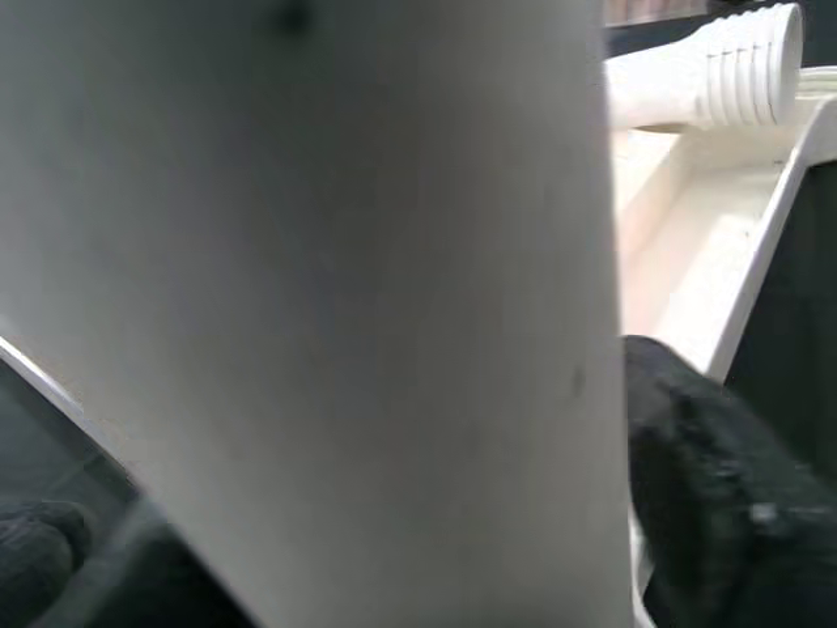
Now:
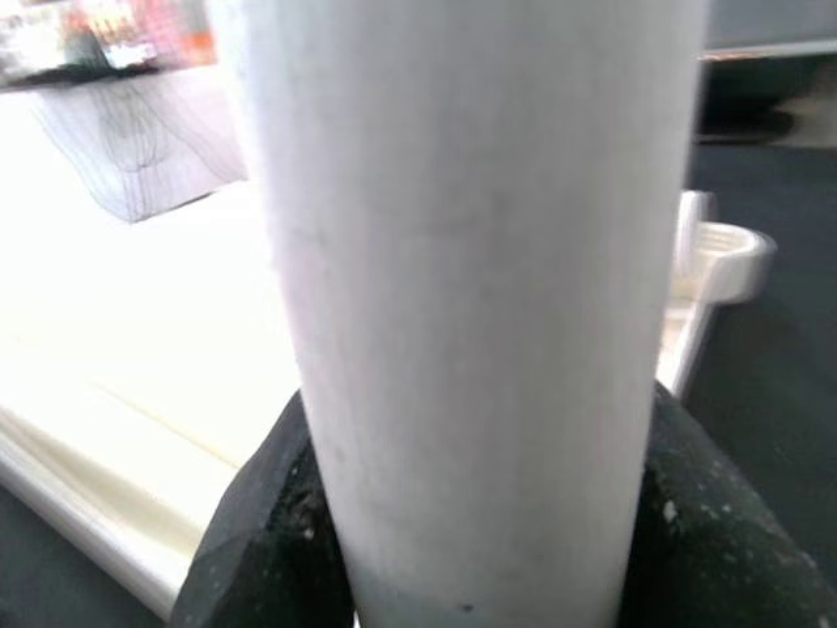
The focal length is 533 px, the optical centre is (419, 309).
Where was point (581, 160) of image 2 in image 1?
out of view
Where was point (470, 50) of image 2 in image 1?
out of view
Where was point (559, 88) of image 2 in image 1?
out of view
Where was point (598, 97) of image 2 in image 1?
out of view
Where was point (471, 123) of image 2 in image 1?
out of view
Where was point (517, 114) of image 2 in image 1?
out of view
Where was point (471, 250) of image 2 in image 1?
out of view
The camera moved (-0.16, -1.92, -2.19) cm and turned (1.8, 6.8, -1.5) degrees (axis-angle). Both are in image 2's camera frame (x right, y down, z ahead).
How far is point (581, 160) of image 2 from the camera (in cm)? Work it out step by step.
Same point in image 1: out of view, so can't triangulate
Depth ≈ 4.5 cm
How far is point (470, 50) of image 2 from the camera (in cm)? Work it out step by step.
Same point in image 1: out of view, so can't triangulate
Depth ≈ 4.1 cm
